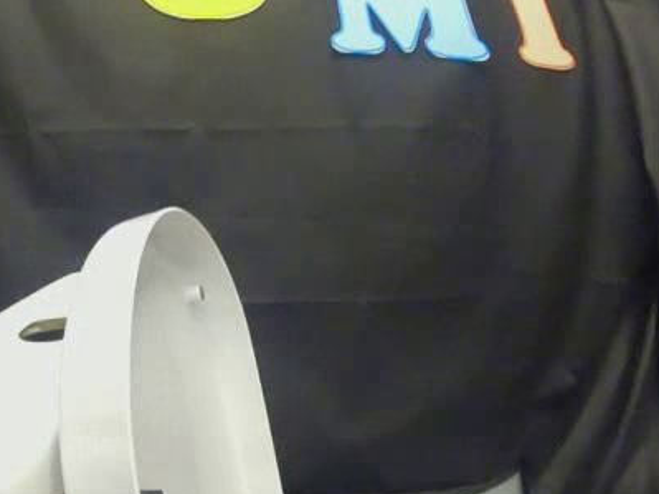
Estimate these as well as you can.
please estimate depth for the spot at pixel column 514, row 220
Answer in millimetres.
1219
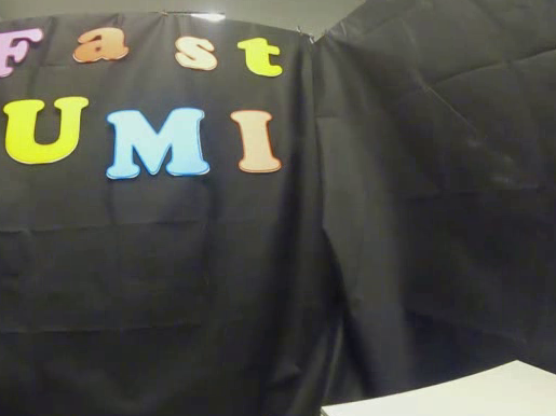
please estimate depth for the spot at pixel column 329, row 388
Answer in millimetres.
1040
